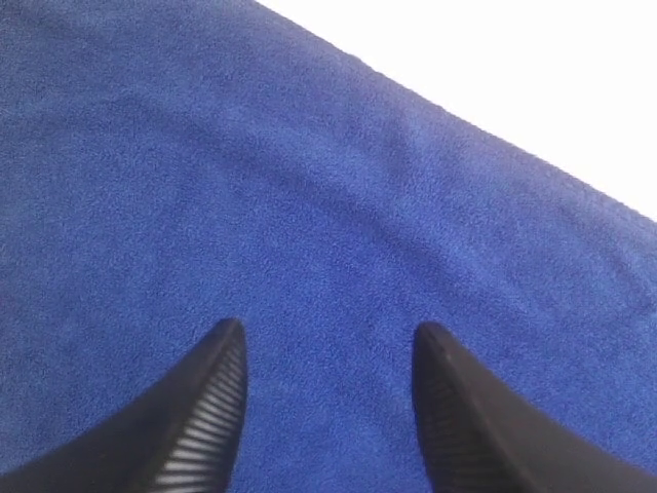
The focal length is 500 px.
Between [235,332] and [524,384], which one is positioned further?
[524,384]

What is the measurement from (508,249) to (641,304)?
2.00 inches

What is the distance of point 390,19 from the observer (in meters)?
0.229

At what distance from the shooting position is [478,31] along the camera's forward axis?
221 mm

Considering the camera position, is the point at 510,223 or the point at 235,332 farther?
the point at 510,223

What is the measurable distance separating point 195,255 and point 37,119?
0.113m

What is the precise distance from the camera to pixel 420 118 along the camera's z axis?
8.51 inches

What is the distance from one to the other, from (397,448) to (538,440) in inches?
5.60

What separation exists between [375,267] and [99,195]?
5.36 inches

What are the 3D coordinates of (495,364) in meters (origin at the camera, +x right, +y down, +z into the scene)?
(0.065, 0.054, 0.199)

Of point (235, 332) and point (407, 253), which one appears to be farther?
point (407, 253)

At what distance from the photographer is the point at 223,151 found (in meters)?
0.232

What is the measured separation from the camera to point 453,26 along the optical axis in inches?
8.78

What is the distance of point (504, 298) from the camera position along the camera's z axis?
0.200 metres

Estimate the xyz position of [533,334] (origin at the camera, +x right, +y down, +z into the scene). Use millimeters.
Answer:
(79, 42, 197)

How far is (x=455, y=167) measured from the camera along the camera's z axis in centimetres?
20.9

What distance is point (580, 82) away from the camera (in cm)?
20.9

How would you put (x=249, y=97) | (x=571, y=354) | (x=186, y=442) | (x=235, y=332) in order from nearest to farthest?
(x=186, y=442) → (x=235, y=332) → (x=571, y=354) → (x=249, y=97)

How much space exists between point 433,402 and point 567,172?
0.141 meters

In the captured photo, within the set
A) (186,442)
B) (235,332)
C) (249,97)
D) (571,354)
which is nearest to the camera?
(186,442)

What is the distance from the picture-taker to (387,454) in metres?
0.202

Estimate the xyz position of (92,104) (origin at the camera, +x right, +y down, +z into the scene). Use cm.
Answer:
(-11.6, -6.0, 25.2)

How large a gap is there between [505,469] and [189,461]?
0.045 m
